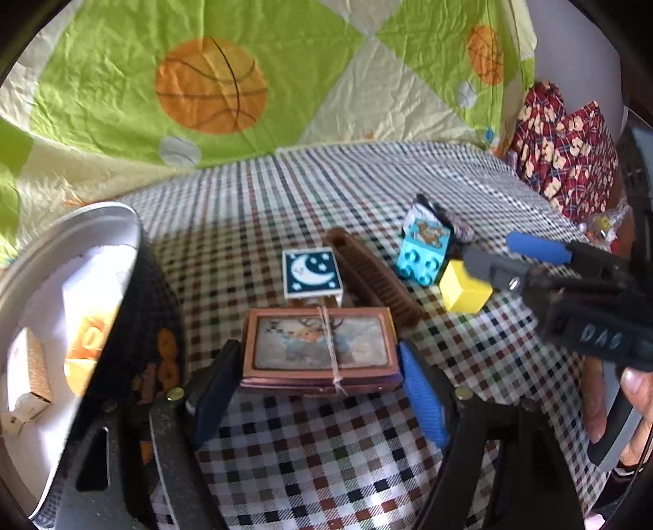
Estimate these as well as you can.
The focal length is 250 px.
<question>Give me the depth of pixel (234, 365).</question>
<answer>approx. 9.6 centimetres</answer>
<question>hey which is further back, pixel (336, 275) or pixel (330, 410)</question>
<answer>pixel (336, 275)</answer>
<question>Of pixel (360, 199) and pixel (226, 367), is the latter farther from the camera? Return a boolean.</question>
<answer>false</answer>
<question>What depth does the camera see pixel (386, 302) at?</question>
<answer>approx. 15.1 centimetres</answer>
<question>Please report the distance between the lens and pixel (255, 386).</question>
<answer>approx. 9.6 centimetres</answer>
<question>How much is the distance from pixel (234, 365) to pixel (330, 410)?</question>
<answer>approx. 5.6 centimetres</answer>
